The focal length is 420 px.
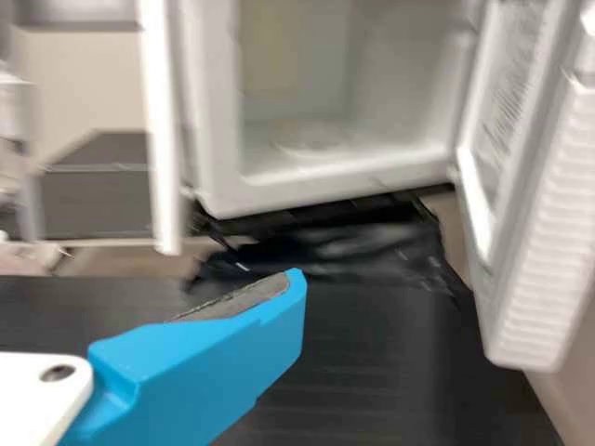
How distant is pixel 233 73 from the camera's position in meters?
0.37

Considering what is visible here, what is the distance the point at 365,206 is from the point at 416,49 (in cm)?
19.8

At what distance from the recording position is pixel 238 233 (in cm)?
46.3

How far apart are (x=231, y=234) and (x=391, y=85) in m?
0.28

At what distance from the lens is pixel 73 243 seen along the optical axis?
512mm

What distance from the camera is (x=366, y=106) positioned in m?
0.58

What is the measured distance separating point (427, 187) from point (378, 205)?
63 mm

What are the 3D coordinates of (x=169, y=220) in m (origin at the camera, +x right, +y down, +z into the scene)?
(-0.129, -0.002, 0.426)

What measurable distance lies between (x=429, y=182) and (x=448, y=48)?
15.2 centimetres

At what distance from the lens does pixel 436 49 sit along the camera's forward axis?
1.605 feet

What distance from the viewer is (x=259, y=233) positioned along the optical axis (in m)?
0.47

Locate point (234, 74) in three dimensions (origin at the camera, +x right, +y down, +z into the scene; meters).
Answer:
(-0.055, -0.130, 0.370)

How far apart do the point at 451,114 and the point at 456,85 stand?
1.26 inches

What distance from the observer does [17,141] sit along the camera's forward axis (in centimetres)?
38.6

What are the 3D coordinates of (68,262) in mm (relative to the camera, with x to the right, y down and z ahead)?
(-267, 47, 491)

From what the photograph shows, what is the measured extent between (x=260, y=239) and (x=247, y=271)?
1.86 inches

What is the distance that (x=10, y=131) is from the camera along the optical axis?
38.1 centimetres

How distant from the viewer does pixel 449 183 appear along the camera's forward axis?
0.52m
